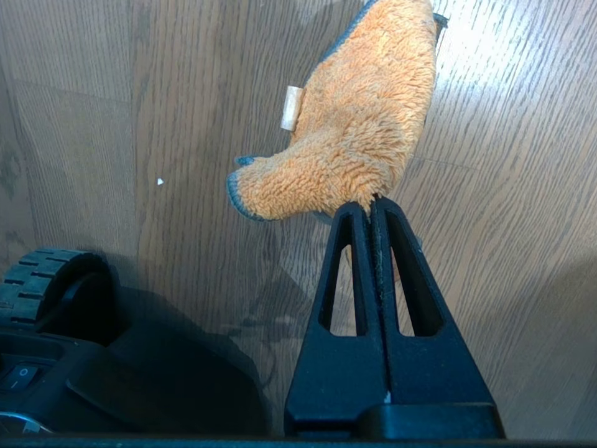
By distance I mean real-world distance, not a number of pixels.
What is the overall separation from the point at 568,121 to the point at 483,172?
0.341 ft

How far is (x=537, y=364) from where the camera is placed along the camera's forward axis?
55.8 cm

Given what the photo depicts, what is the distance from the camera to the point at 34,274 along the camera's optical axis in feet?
1.586

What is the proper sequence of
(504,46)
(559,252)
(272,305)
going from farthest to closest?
(272,305) → (559,252) → (504,46)

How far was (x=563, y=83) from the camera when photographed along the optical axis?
402 mm

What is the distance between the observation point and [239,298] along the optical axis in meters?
0.583

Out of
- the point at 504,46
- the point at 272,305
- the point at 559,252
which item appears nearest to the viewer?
the point at 504,46

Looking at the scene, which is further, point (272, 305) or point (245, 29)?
point (272, 305)

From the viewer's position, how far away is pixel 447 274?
52.0 centimetres

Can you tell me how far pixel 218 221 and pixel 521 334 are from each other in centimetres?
44.9

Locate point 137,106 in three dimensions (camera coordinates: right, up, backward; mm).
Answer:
(-184, 135, -481)

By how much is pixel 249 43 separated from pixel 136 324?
1.351 ft

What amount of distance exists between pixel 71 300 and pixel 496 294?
1.775 ft

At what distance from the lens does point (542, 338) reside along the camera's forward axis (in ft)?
1.766

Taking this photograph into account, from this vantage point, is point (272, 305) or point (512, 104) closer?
point (512, 104)

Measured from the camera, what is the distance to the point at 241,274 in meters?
0.564

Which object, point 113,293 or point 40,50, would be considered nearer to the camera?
point 40,50

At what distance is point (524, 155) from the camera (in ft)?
1.437

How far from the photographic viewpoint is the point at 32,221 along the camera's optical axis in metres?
0.575

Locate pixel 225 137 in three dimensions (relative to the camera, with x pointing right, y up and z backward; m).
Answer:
(-0.084, 0.101, -0.481)

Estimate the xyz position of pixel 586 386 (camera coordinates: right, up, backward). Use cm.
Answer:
(43.3, -24.4, -55.9)

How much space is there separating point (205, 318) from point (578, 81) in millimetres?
562

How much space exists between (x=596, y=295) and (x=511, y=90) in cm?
30.4
